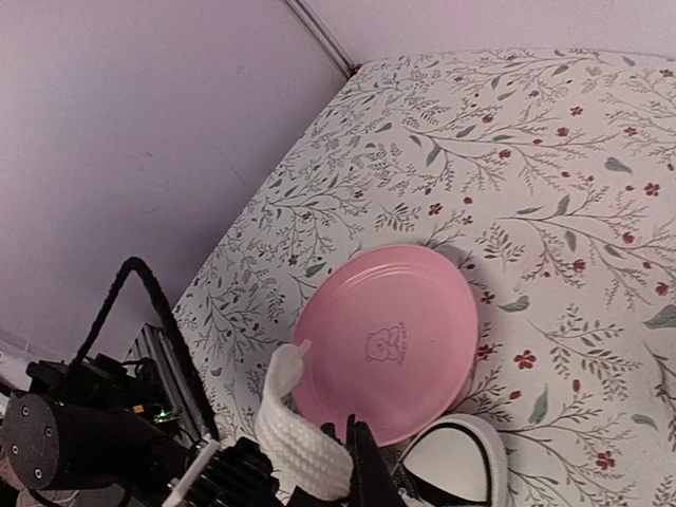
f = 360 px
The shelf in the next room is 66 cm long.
which one closer to camera, the surface at 560,81 or the surface at 514,262? the surface at 514,262
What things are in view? A pink plate, a white knitted-looking object, a rounded white object with a black band, a floral-patterned surface and black robot parts are in view.
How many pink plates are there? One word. One
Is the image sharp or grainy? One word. Grainy
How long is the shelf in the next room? The shelf in the next room is 66 cm long.
